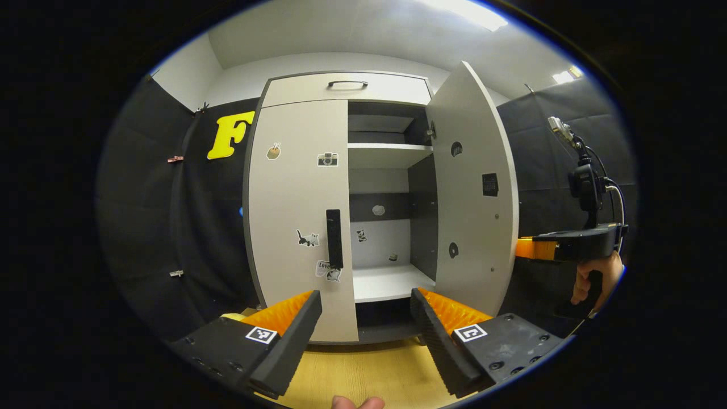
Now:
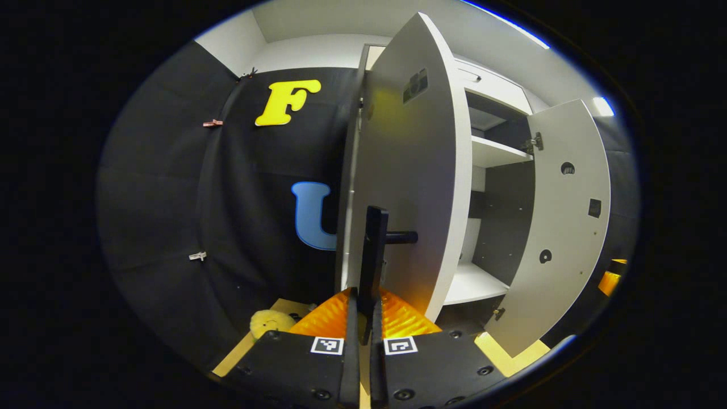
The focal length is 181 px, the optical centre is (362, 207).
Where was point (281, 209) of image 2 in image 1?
[234, 231]
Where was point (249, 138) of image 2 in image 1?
[204, 170]
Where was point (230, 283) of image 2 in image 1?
[206, 296]
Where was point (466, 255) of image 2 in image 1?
[374, 246]
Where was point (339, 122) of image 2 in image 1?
hidden
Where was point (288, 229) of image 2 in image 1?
[241, 248]
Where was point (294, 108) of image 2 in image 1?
[236, 140]
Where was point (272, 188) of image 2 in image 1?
[227, 213]
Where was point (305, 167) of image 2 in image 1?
hidden
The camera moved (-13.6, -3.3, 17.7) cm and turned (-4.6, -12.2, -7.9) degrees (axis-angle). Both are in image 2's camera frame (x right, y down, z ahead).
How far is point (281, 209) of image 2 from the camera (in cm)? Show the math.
In image 1: (234, 231)
Lens distortion: too large to triangulate
Depth ≈ 60.5 cm
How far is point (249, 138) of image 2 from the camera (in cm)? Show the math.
In image 1: (204, 170)
Lens distortion: too large to triangulate
Depth ≈ 57.9 cm
